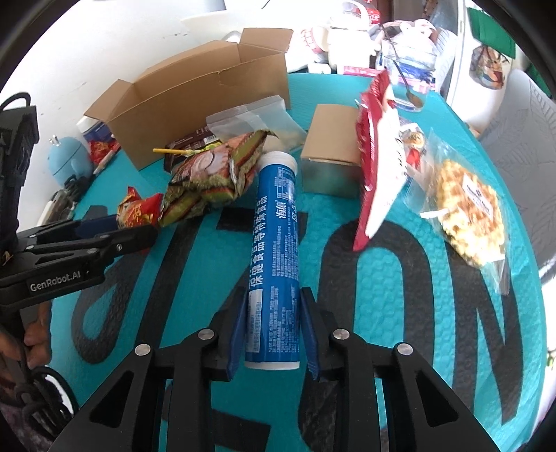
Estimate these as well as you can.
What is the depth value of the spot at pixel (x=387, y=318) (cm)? 11.3 cm
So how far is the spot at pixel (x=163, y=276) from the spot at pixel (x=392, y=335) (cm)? 16.8 cm
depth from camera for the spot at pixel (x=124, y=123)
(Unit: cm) 18.0 cm
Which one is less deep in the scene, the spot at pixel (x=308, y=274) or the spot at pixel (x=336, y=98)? The spot at pixel (x=308, y=274)
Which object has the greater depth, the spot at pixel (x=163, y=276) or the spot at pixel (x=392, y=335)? The spot at pixel (x=163, y=276)
